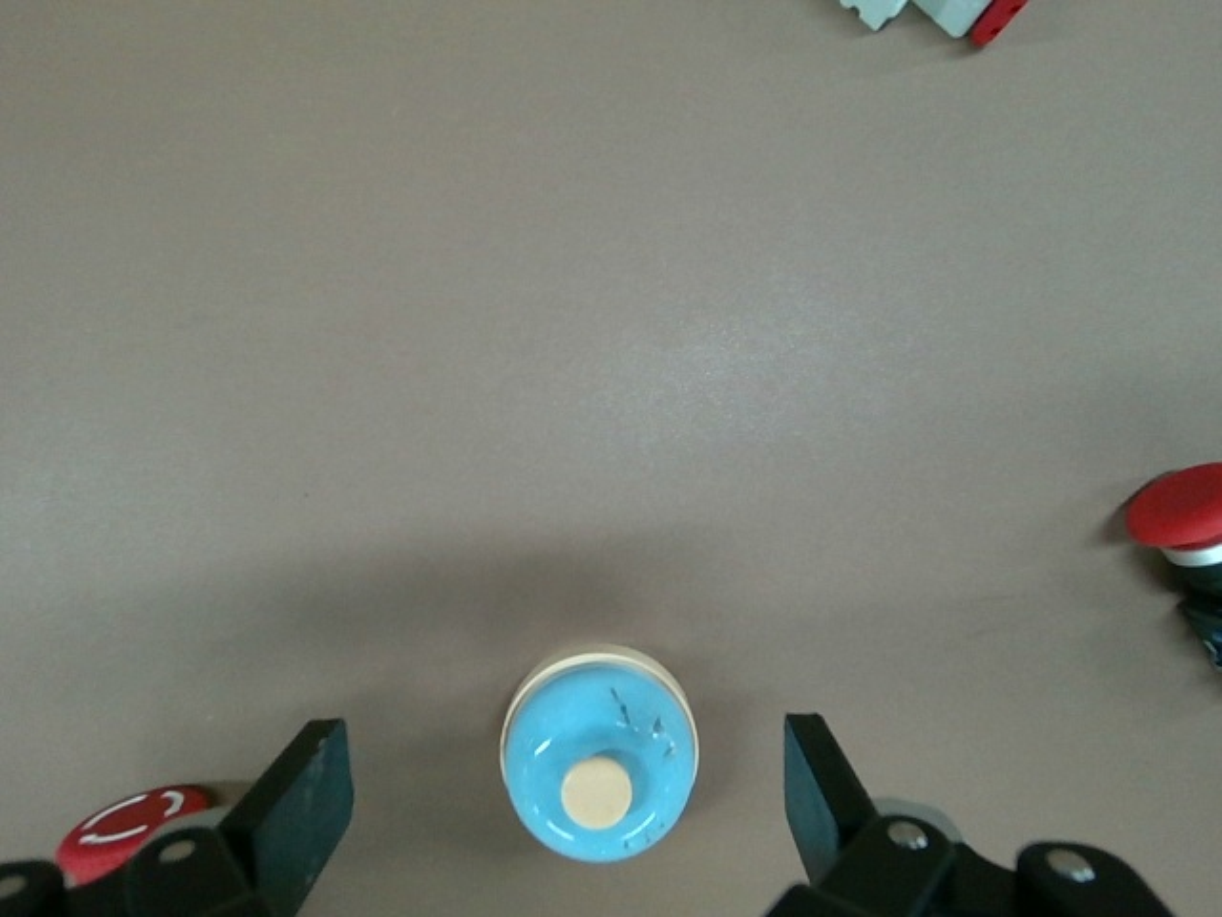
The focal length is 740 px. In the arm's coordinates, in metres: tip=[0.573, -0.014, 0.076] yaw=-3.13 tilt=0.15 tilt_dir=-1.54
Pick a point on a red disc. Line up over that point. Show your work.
Red disc: pixel (125, 824)
Going straight down, the gripper lands at: (579, 659)
Offset right in the image ≈ -0.139 m
Offset up in the image ≈ -0.046 m
Image right, in the arm's axes = (cos(yaw), sin(yaw)) = (cos(-3.13), sin(-3.13)) = (-1.000, -0.012)
Image up, in the arm's axes = (-sin(yaw), cos(yaw)) = (0.012, -1.000)
Move = offset right × image right + offset up × image up = -0.139 × (-1.000, -0.012) + (-0.046) × (0.012, -1.000) = (0.138, 0.048) m
Goal = tip + move = (0.573, -0.014) + (0.138, 0.048) = (0.711, 0.034) m
Length of the move = √(0.138² + 0.048²) = 0.146 m
Lined up already (within 0.02 m)? 0.146 ≥ 0.02, so no
